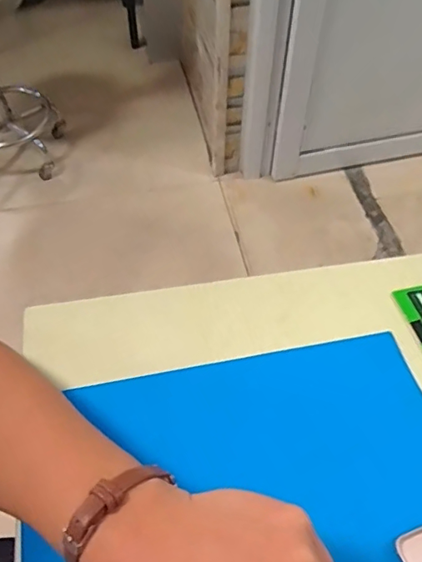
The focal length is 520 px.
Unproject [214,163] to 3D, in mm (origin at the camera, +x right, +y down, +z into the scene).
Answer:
(10, -358, 1604)

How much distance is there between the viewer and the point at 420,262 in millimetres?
447

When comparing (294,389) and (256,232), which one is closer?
(294,389)

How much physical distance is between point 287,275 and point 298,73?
109.8 cm

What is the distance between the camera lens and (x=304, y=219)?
1.574 meters

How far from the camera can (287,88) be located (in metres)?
1.413

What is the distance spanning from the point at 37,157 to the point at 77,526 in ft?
5.073

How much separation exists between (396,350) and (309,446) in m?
0.101

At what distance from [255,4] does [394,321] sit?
3.625ft

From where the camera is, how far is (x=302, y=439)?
363mm

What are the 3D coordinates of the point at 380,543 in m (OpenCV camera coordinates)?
(0.105, 0.162, 0.317)

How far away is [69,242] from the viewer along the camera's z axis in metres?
1.547

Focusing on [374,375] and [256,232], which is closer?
[374,375]

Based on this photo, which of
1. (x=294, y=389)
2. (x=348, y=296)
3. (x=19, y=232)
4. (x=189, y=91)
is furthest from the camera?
(x=189, y=91)

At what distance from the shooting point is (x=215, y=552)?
0.720 feet

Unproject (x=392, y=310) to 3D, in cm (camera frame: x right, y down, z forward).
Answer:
(14.3, 2.4, 41.5)

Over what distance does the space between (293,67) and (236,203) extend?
407mm

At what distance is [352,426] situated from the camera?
365 mm

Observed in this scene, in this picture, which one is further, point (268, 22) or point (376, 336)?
point (268, 22)

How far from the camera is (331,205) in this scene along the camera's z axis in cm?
157.8

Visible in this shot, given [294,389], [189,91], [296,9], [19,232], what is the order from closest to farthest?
[294,389] → [296,9] → [19,232] → [189,91]

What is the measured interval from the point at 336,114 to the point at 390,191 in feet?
0.966

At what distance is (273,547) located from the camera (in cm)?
21.5
